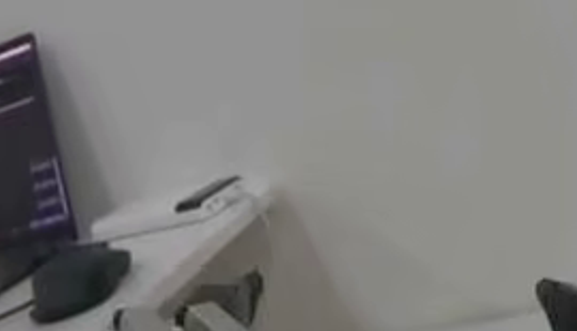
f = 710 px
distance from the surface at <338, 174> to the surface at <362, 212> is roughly 50 mm
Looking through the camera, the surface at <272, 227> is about 833 mm away.
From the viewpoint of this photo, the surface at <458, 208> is 744 mm away.
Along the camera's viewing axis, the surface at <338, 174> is 786 mm out.
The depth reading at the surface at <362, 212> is 787 mm.
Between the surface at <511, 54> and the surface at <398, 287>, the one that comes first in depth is the surface at <511, 54>.
